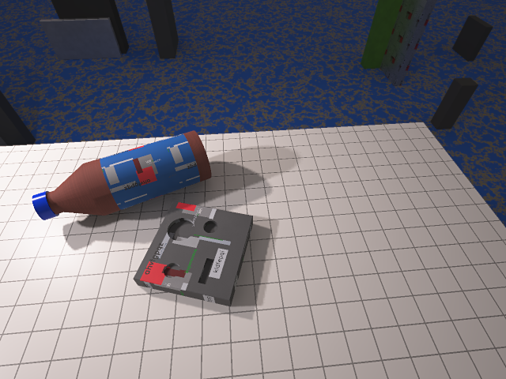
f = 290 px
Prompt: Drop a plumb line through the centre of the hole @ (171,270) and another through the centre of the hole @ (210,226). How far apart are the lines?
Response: ~6 cm

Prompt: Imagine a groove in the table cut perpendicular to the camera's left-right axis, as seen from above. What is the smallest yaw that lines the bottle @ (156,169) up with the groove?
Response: ~63°

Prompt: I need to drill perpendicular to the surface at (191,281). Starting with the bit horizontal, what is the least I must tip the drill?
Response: ~90°

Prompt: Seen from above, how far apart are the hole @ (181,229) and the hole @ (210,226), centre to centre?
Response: ~3 cm

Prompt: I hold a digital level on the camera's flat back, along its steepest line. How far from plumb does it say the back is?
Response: ~49°

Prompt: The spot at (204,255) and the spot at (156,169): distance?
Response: ~11 cm

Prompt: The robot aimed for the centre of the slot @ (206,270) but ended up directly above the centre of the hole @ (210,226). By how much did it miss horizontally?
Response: ~5 cm

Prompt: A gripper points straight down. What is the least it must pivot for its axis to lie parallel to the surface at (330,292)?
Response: ~90°

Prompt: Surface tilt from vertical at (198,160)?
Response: ~32°

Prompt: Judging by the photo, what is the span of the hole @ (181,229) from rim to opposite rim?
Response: ~3 cm

